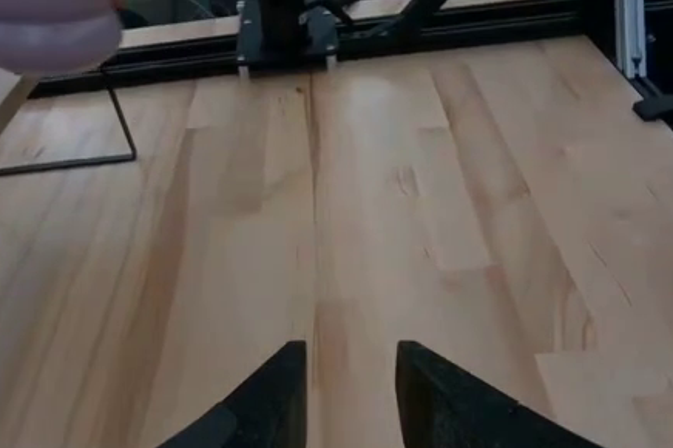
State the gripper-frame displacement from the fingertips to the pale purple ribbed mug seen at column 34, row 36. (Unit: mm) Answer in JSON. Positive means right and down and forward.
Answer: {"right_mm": -159, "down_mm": -88, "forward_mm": 195}
